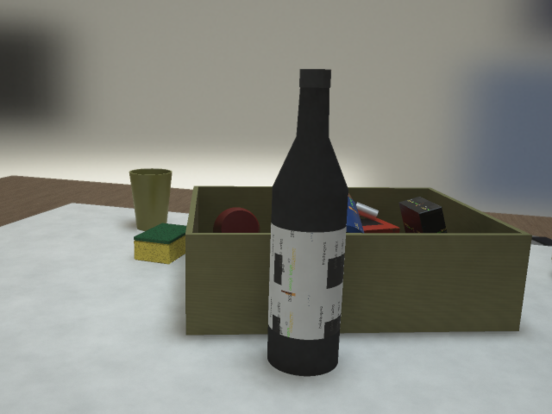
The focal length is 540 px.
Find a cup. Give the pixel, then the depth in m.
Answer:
(150, 196), 1.041 m

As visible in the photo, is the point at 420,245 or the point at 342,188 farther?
the point at 420,245

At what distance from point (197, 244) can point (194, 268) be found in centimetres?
2.8

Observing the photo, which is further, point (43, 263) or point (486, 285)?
point (43, 263)

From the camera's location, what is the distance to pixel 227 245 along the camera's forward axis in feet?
1.99

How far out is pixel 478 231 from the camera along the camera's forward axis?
75.7cm

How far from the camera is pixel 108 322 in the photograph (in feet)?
2.15

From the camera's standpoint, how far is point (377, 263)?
2.072 feet

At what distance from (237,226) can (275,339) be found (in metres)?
0.20

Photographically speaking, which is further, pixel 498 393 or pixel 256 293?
pixel 256 293

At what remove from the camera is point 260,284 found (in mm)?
621

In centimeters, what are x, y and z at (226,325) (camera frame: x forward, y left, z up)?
(62.7, 5.7, -13.7)

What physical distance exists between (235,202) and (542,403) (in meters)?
0.53

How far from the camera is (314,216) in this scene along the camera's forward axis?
515 mm

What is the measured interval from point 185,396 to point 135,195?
60.9 cm

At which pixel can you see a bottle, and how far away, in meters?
(308, 241), 0.520 meters

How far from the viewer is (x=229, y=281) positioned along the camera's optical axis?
0.62m

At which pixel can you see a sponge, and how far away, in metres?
(160, 243), 0.870 metres

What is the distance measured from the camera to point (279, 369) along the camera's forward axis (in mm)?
560

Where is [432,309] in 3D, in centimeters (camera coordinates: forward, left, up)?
(65.2, -18.4, -12.1)
